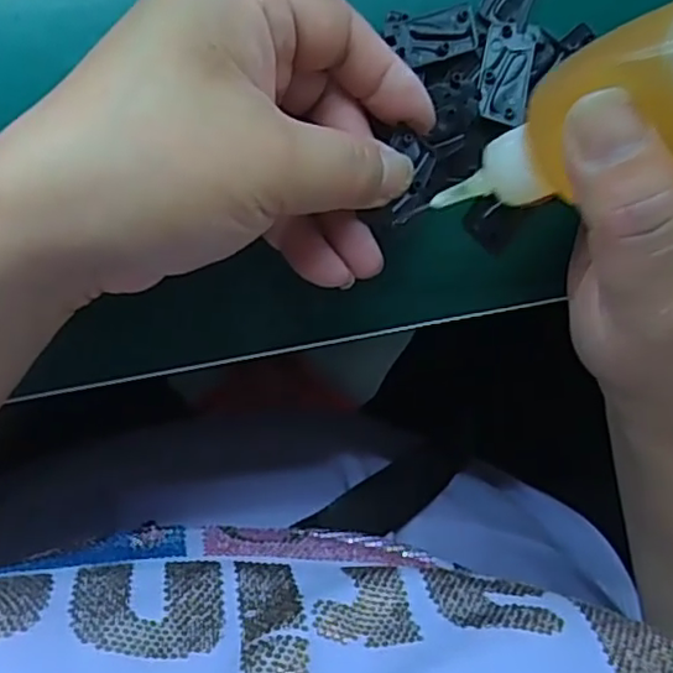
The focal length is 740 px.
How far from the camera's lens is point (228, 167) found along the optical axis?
0.581ft

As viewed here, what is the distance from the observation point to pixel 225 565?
0.230 m

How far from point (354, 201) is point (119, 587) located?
128mm

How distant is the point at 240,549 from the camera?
9.62 inches

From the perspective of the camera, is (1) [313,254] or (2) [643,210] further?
(1) [313,254]

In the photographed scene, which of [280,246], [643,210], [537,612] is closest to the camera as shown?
[643,210]

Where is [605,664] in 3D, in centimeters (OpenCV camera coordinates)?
(6.9, 8.4, 19.6)

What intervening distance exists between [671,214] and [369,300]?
0.114m

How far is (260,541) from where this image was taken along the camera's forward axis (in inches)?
9.96

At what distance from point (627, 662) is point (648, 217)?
0.379ft

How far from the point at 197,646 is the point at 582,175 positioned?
0.151 m

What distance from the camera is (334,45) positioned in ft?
0.695

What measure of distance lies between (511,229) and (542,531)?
0.623 feet

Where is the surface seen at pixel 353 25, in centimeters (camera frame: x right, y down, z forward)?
(0.5, -9.1, 21.3)

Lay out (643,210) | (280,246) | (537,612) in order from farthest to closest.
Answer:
1. (280,246)
2. (537,612)
3. (643,210)

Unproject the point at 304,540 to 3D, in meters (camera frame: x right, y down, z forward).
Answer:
(-0.011, 0.069, 0.256)

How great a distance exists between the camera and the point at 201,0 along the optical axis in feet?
0.592

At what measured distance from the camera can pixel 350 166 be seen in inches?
7.98

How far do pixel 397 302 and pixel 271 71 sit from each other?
0.099 meters

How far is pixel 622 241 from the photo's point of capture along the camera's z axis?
175mm

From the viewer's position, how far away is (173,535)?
10.06 inches

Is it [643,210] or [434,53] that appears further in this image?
[434,53]

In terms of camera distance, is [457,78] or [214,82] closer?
[214,82]
